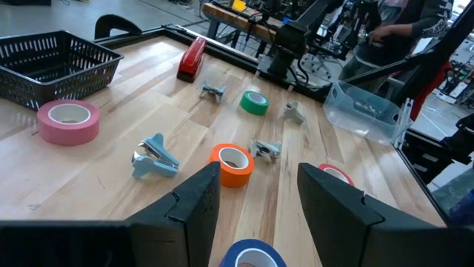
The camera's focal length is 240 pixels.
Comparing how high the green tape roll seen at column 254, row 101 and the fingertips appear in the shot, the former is higher.
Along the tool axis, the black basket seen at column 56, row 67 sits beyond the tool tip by 32 centimetres.
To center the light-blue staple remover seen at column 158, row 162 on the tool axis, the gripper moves 11 centimetres to the left and 7 centimetres down.
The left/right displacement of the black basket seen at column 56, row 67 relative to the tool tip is 32 centimetres to the left.
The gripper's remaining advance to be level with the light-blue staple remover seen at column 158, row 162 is 16 centimetres.
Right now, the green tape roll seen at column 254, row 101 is 41 centimetres from the gripper tips.
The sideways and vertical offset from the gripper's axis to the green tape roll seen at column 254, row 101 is 2 centimetres to the right and 5 centimetres down.
